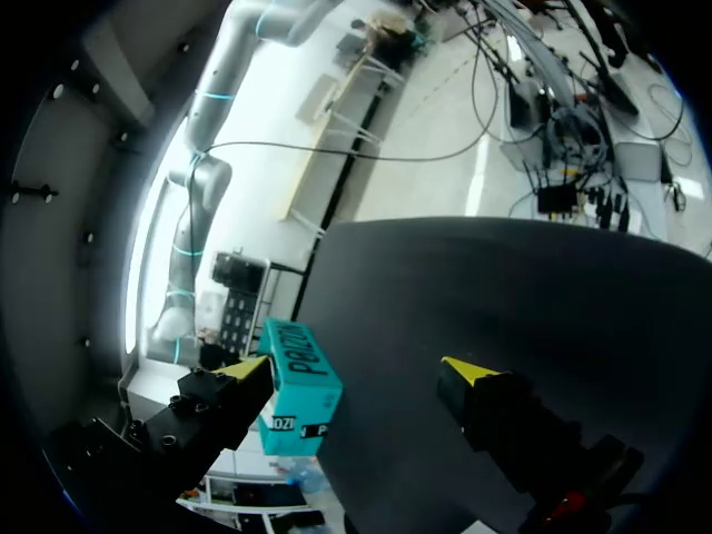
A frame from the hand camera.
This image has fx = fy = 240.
Say which is more distant from the camera: pixel 467,358 or pixel 179,375. Answer: pixel 179,375
Which object, pixel 405,104 or pixel 536,365, has more distance to the camera? Answer: pixel 405,104
Where along the depth axis is pixel 218,229, counting from the camera? In metres, please. A rough figure will do. Answer: 2.6
Let me check the distance from pixel 405,104 to pixel 254,95. In metres, please. A rough figure will do. Answer: 2.2
Estimate the distance between the camera and pixel 308,159. In metres, please. A rough figure will do. Answer: 2.4
Please determine how far apart pixel 308,159 and pixel 536,365 are. In metres, please. A rough figure will do. Answer: 2.7
Depth reading at pixel 254,95? In metres, please. A rough figure will do. Answer: 2.4
